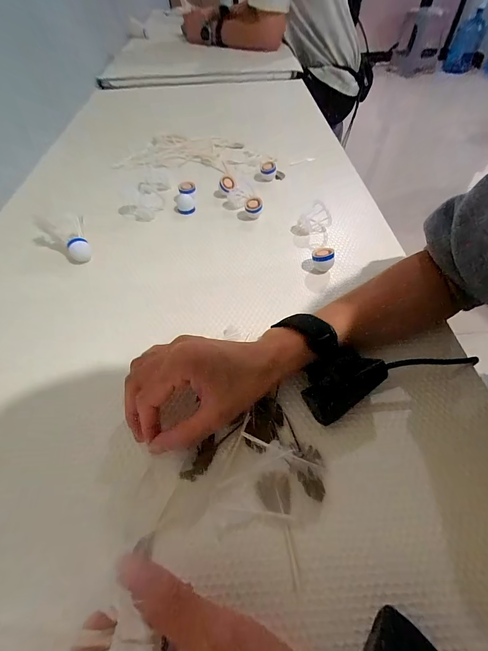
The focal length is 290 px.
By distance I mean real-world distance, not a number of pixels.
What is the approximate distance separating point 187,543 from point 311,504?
3.63 inches

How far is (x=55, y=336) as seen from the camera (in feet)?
1.08

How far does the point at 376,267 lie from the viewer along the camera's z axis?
372 mm

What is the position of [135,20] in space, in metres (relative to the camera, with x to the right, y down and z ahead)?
(-0.399, -1.118, 1.077)

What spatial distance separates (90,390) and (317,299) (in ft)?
0.85

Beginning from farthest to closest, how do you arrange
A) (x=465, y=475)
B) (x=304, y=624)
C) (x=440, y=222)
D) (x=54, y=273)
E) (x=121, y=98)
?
1. (x=121, y=98)
2. (x=54, y=273)
3. (x=440, y=222)
4. (x=465, y=475)
5. (x=304, y=624)

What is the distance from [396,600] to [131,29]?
1.64 m

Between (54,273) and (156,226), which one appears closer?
(54,273)

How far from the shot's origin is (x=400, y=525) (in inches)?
8.08

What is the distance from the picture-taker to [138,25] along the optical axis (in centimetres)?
110.3

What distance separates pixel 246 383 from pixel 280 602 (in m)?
0.14

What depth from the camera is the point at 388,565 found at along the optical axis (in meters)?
0.20

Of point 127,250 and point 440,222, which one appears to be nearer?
point 440,222

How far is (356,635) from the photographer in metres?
0.18

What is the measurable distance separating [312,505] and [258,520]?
40mm

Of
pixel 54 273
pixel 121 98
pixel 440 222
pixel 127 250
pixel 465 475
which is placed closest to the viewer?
pixel 465 475

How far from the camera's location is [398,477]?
22.5 cm

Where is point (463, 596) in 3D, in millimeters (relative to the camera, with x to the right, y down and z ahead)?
(139, 172, 186)

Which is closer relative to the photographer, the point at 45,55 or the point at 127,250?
the point at 127,250

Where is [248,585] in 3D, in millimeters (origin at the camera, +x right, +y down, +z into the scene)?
(3, 170, 191)

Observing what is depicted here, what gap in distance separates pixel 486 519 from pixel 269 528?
155 millimetres

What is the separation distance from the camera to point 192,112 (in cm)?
93.6

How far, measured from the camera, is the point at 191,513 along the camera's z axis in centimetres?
21.5
